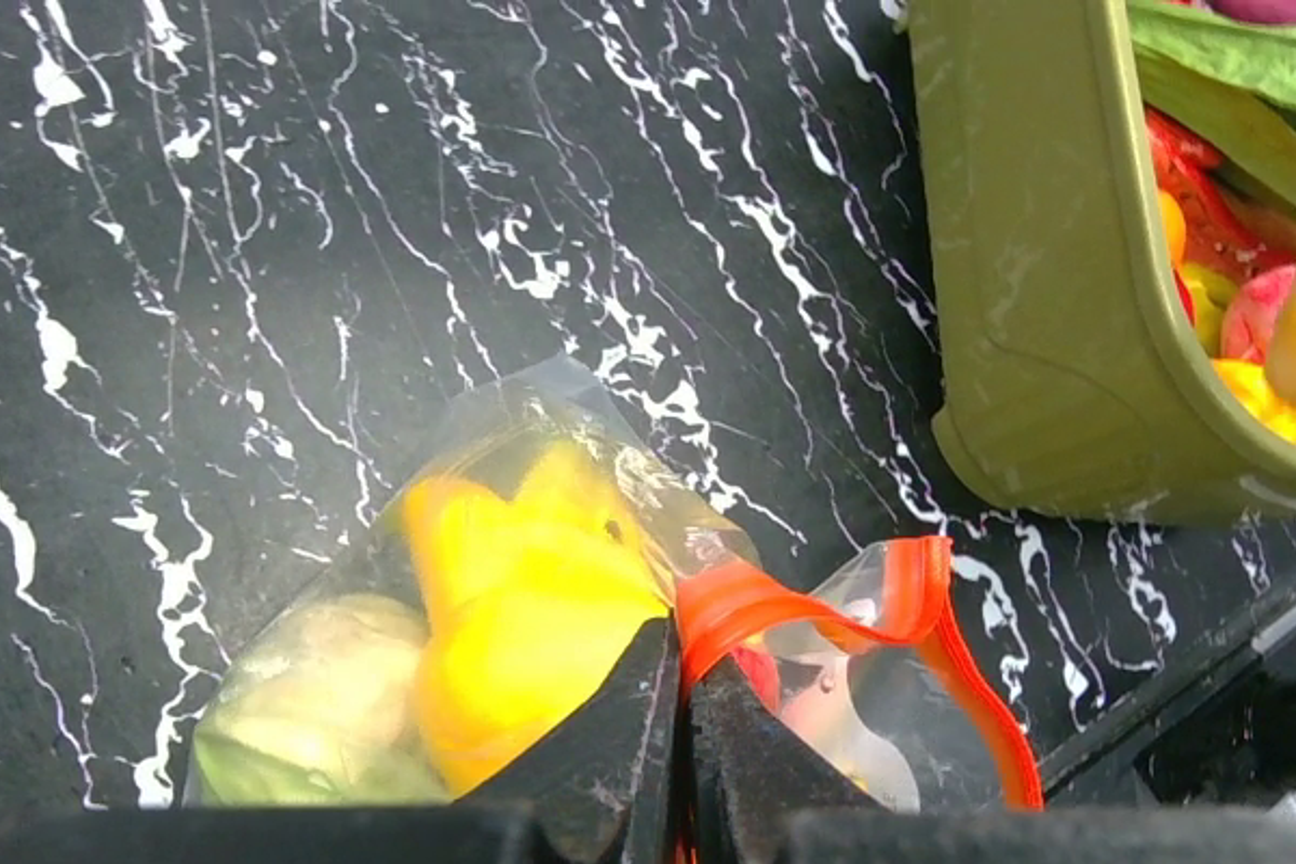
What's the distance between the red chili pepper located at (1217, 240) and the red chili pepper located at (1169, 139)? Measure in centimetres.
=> ~6.2 cm
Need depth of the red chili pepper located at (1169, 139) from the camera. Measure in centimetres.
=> ~48.4 cm
